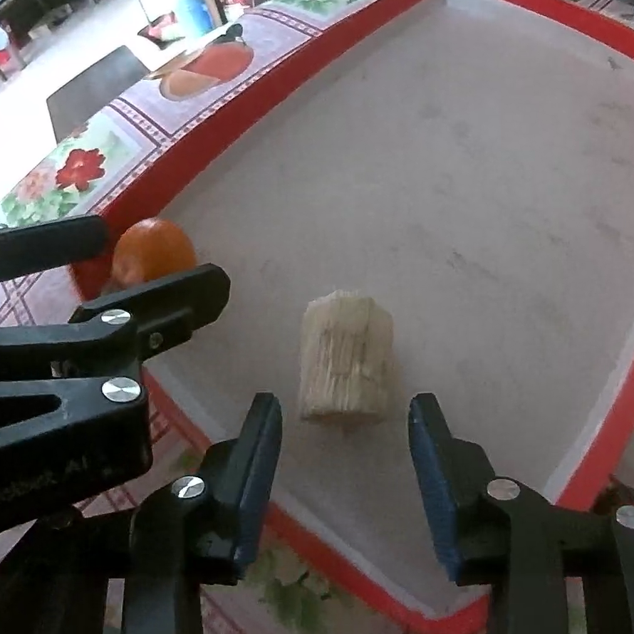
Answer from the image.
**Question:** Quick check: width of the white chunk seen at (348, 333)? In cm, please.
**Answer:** Probably around 2.7 centimetres.

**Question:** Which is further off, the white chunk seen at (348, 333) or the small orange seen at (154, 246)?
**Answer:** The small orange is more distant.

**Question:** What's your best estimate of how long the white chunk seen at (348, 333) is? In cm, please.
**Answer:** Around 3.8 centimetres long.

